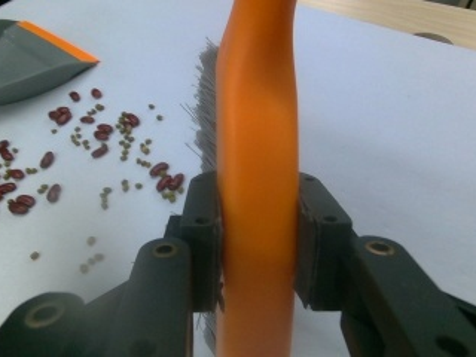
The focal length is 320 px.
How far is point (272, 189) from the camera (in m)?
0.083
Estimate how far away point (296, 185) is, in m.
0.086
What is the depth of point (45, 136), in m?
0.302
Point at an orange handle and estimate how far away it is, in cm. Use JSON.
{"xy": [256, 97], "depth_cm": 7.9}
